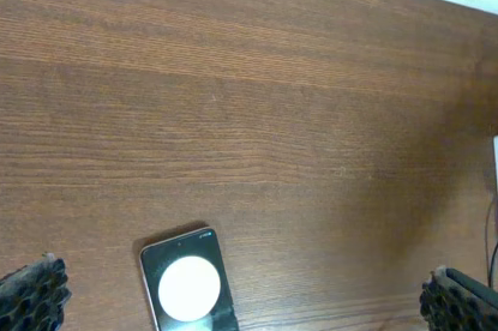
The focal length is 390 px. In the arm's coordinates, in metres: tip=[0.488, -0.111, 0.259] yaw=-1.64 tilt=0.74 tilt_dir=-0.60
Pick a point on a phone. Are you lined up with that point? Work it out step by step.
Phone: pixel (183, 265)
Going straight down, the gripper lands at: (122, 233)
Gap right in the image: about 0.053 m
Gap up in the image: about -0.029 m
Image right, in the arm's axes = (cos(yaw), sin(yaw)) = (cos(-1.64), sin(-1.64)) = (-0.069, -0.998)
Image up, in the arm's axes = (-sin(yaw), cos(yaw)) = (0.998, -0.069)
Move = gap right * image right + gap up * image up = 0.053 * (-0.069, -0.998) + (-0.029) * (0.998, -0.069) = (-0.033, -0.051) m
Goal = tip + move = (0.488, -0.111) + (-0.033, -0.051) = (0.455, -0.162) m
Length of the move = sqrt((-0.033)^2 + (-0.051)^2) = 0.061 m
Lined up (within 0.02 m)? 0.061 >= 0.02, so no
